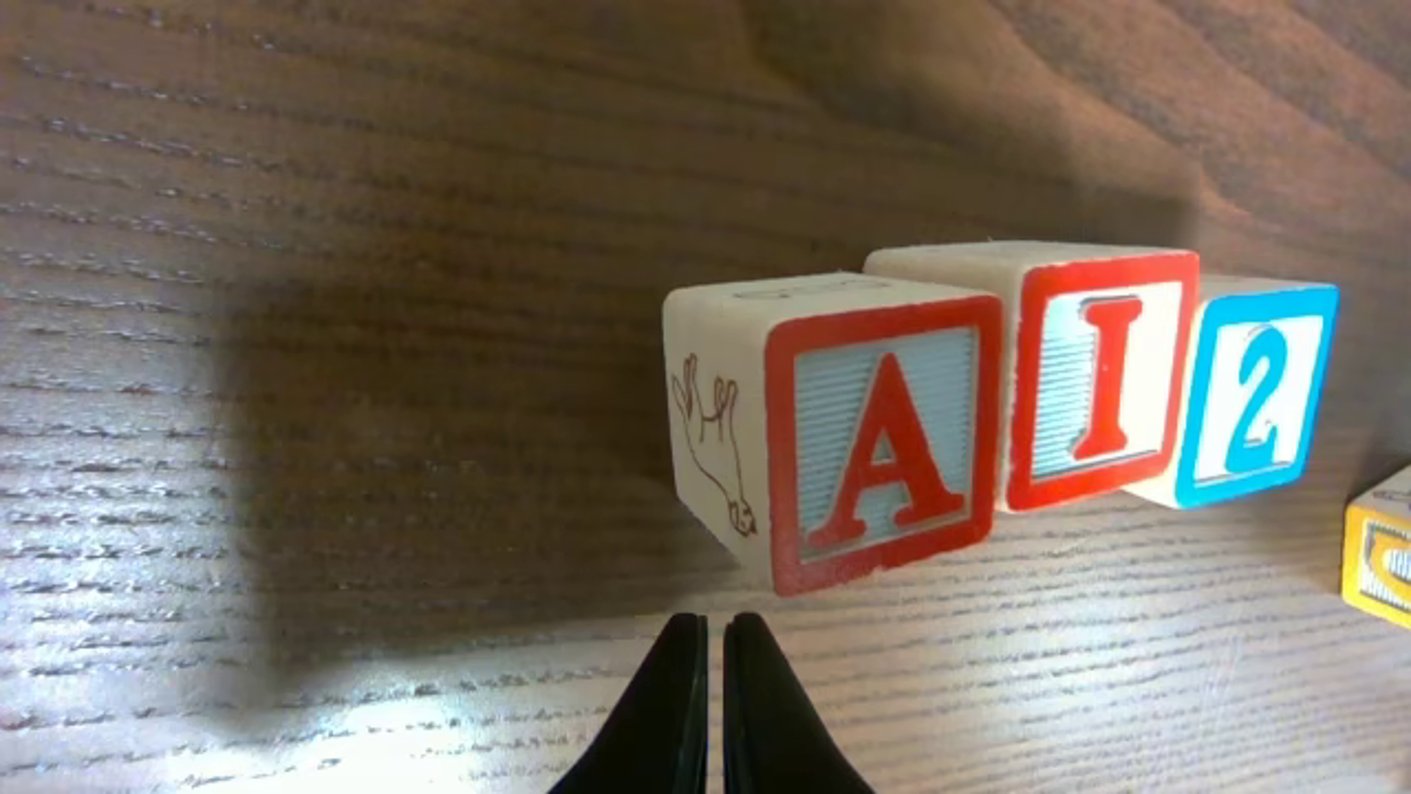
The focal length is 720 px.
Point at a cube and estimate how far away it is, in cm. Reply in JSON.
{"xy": [1262, 327], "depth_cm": 9.5}
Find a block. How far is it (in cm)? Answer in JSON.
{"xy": [830, 367], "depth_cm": 7.0}
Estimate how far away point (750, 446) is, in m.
0.07
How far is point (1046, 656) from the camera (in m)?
0.14
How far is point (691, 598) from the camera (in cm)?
10.6
